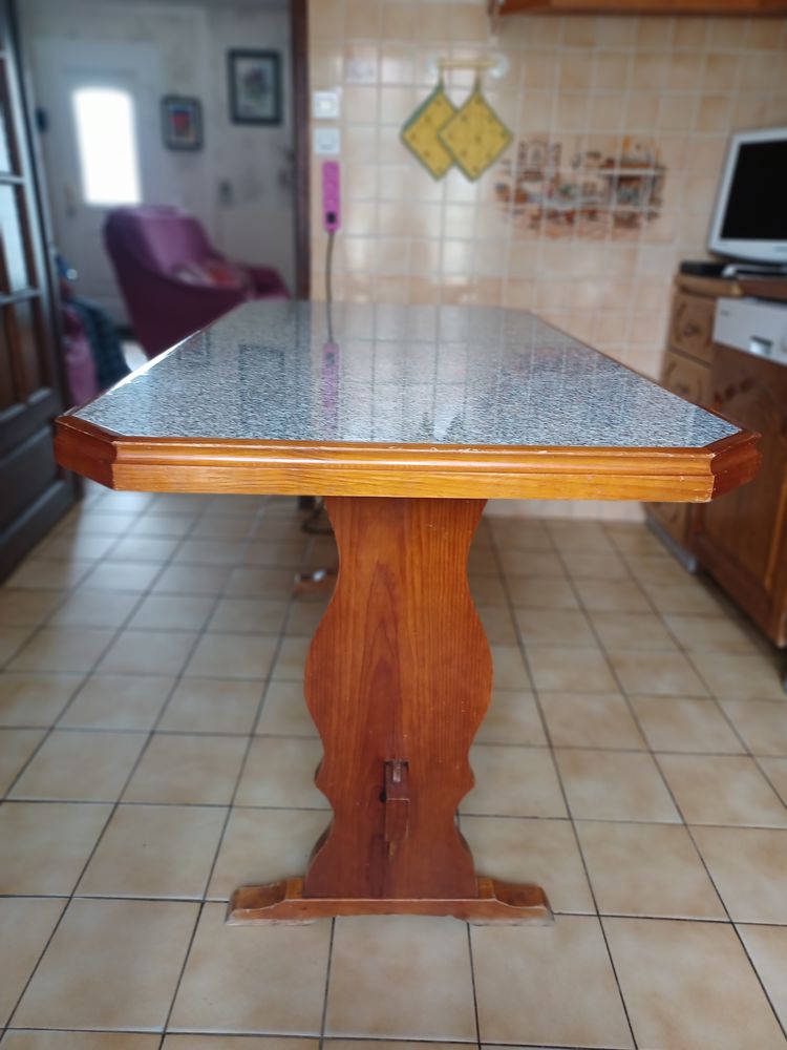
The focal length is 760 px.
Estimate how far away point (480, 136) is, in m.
2.251
